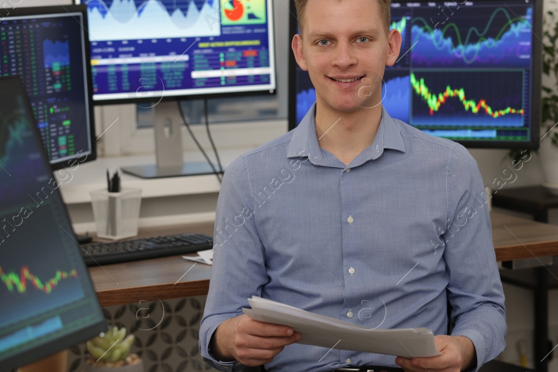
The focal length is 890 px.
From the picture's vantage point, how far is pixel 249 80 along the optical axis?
2.70 metres

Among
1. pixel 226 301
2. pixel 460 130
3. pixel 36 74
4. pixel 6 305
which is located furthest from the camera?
pixel 460 130

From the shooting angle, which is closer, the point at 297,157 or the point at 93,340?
the point at 93,340

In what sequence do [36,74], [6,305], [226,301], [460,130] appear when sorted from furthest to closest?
[460,130]
[36,74]
[226,301]
[6,305]

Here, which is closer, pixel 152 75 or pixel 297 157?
pixel 297 157

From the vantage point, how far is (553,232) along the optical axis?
2418mm

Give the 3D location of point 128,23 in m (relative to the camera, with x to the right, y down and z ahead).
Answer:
(-0.43, -0.47, 2.54)

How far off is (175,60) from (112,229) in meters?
0.55

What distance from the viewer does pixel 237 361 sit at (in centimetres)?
165

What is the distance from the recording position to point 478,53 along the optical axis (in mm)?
2591

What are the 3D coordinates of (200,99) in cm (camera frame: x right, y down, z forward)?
(-24, -26, 264)

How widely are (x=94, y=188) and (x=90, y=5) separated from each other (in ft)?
1.69

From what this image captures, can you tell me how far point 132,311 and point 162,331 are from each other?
0.12 metres

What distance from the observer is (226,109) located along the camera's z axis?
3099 mm

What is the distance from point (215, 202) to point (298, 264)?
3.46 feet

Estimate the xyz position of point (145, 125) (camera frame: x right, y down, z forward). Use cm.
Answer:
(-46, -21, 302)

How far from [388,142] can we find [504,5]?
1.02 m

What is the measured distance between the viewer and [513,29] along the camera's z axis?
8.47 ft

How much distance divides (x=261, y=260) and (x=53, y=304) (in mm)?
660

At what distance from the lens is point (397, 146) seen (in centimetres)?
177

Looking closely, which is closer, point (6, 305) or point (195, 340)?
point (6, 305)

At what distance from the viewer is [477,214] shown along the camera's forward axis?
175cm

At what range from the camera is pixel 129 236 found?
2436 mm
